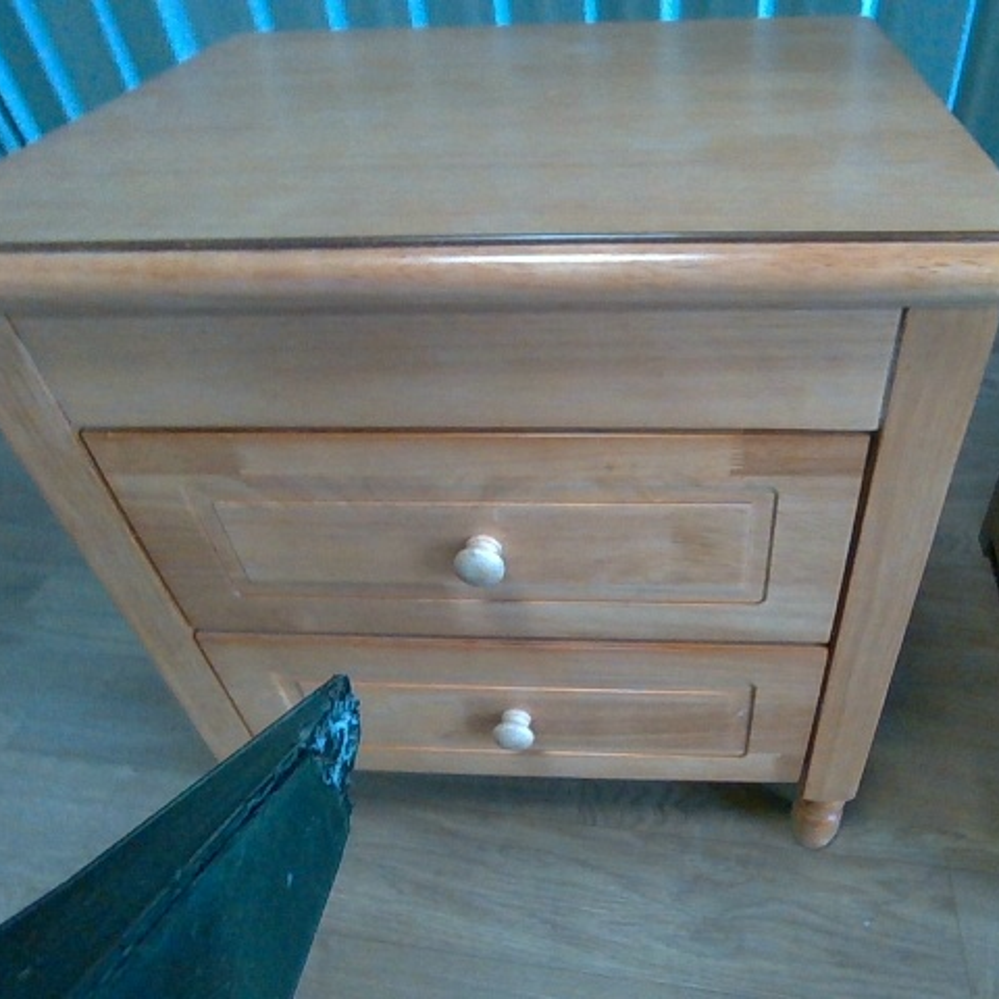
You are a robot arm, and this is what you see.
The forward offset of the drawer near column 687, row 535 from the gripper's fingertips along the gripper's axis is 0.269 metres.
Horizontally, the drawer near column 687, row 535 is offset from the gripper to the right.
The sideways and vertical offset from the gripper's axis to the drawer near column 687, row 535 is 0.027 metres to the right and 0.144 metres down.
